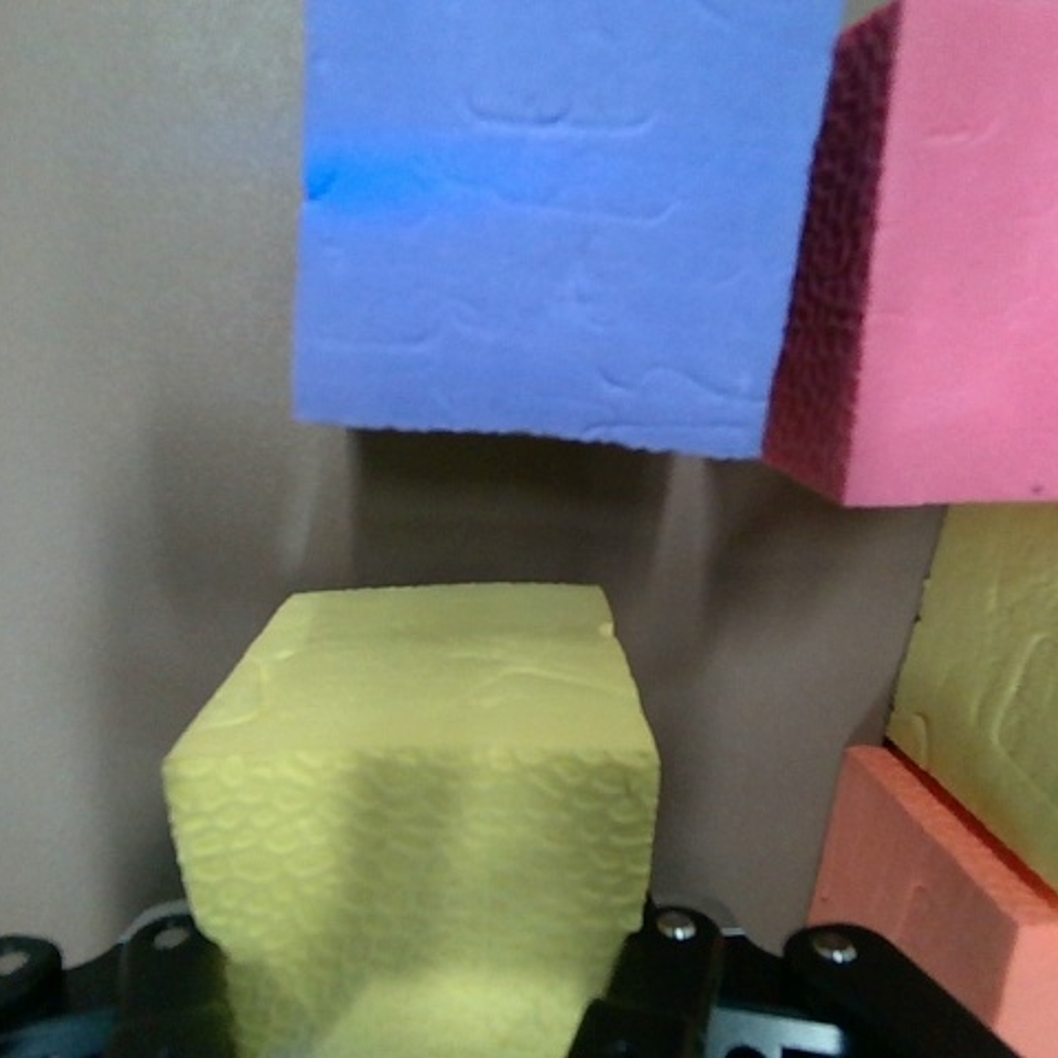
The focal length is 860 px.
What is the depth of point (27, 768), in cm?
17.5
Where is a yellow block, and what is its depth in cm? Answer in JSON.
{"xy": [413, 787], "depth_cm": 10.1}
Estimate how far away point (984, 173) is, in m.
0.097
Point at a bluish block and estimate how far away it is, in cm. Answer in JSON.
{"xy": [554, 203], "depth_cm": 9.8}
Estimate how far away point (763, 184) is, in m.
0.098
